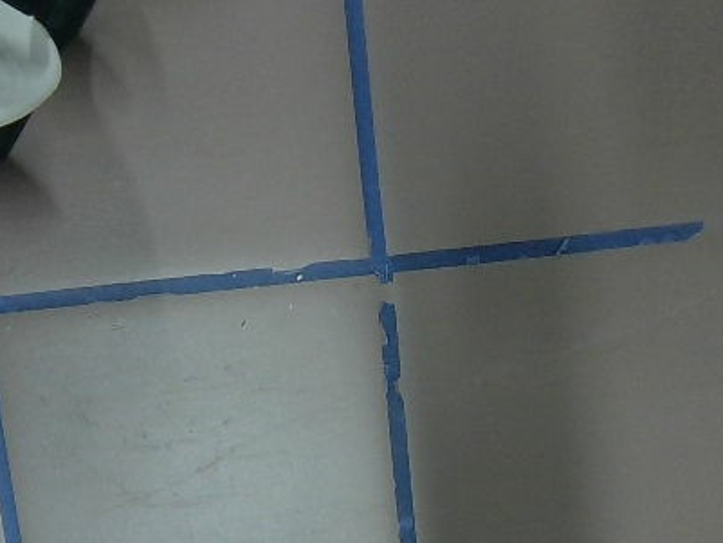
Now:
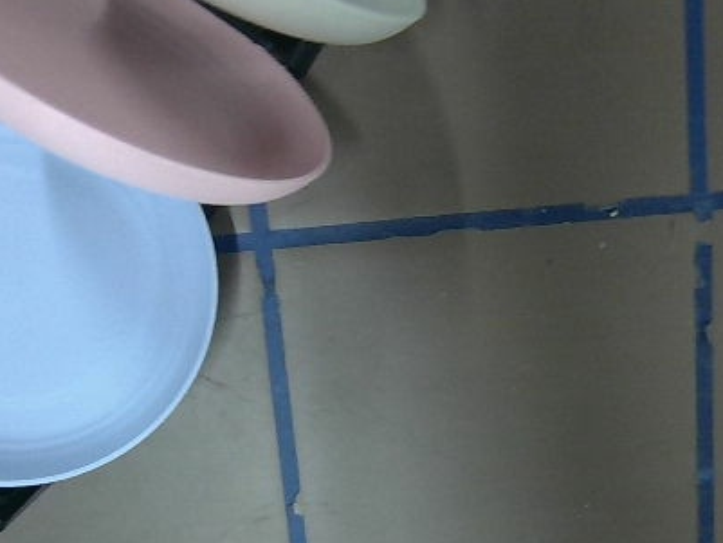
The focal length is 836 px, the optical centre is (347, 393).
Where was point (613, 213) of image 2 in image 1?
[300, 277]
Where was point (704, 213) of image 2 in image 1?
[385, 275]
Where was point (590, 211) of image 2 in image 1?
[278, 276]
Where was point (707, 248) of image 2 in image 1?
[390, 307]
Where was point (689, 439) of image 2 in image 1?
[391, 489]
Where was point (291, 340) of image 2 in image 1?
[5, 398]
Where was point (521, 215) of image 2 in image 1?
[213, 280]
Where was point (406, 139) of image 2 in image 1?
[100, 213]
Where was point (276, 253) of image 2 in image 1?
out of view
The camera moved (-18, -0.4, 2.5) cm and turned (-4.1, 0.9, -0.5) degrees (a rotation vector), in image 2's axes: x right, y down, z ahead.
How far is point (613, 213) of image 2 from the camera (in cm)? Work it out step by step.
Match in image 1: (300, 277)
Lens distortion: small
With the camera's turn undone = (300, 277) rotated by (4.1, -0.9, 0.5) degrees = (287, 215)
Shift in x = 287 - 613 = -326 px
Pixels from centre = 287 - 347 = -60 px
Depth = (focal length · move right - pixels from centre · move ahead) / shift = (836 · (-18) - (-60) · 2.5) / (-326) = (-15048 - (-150)) / (-326) = -14898 / (-326) = 45.7 cm
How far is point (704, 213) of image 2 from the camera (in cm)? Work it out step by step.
Match in image 1: (385, 275)
Lens distortion: small
With the camera's turn undone = (385, 275) rotated by (4.1, -0.9, 0.5) degrees = (374, 214)
Shift in x = 374 - 704 = -330 px
Pixels from centre = 374 - 347 = 27 px
Depth = (focal length · move right - pixels from centre · move ahead) / shift = (836 · (-18) - 27 · 2.5) / (-330) = (-15048 - 67.5) / (-330) = -15115.5 / (-330) = 45.8 cm
